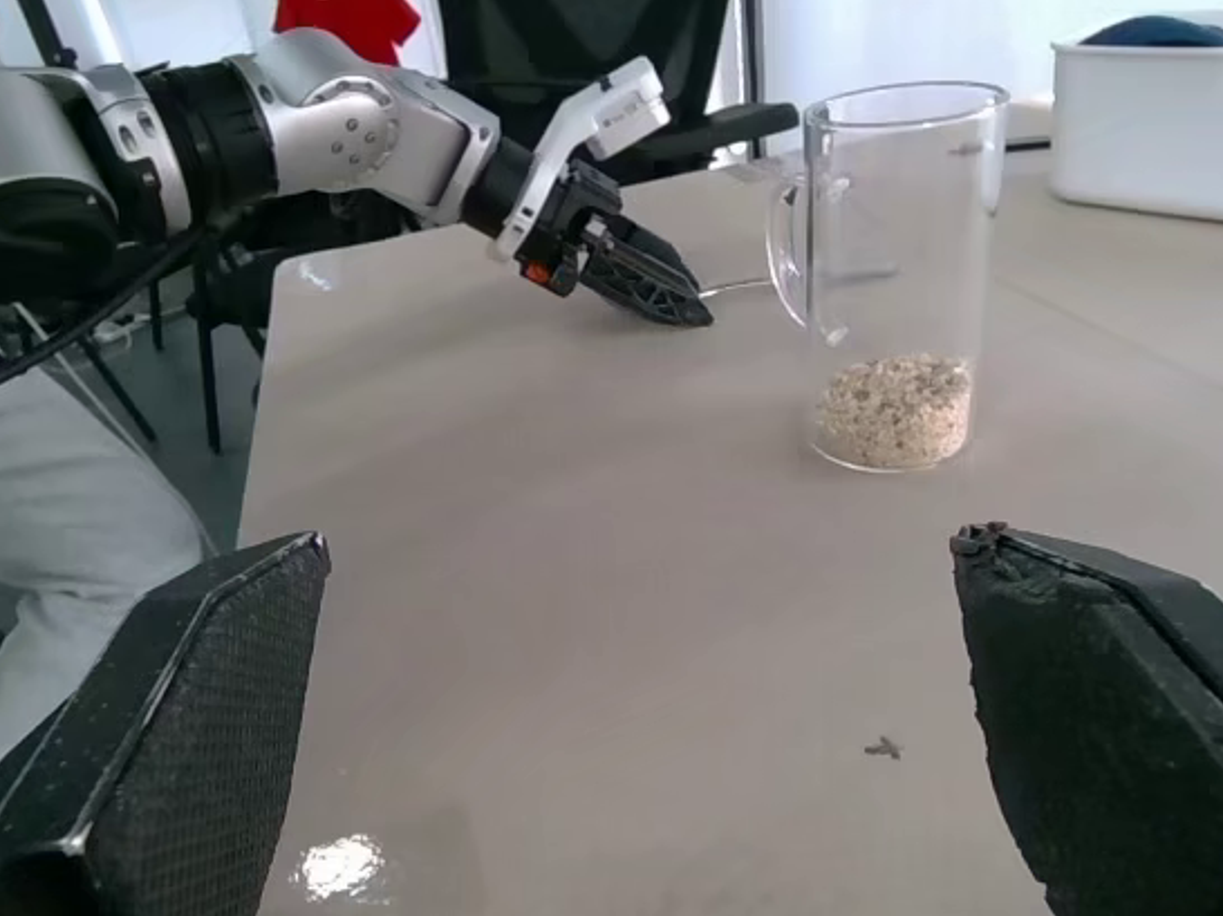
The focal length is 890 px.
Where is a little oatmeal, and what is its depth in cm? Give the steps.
Pixel: (894, 410)
Opposite edges: (814, 412), (968, 412)
Size in pixels = 968 - 814 = 154 px
Actual size: about 5.3 cm
Distance from the camera = focal length * actual size / size in pixels = 890 * 5.3 / 154 = 30.6 cm
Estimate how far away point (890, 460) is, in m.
0.31
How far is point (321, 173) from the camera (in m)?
0.38
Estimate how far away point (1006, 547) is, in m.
0.09
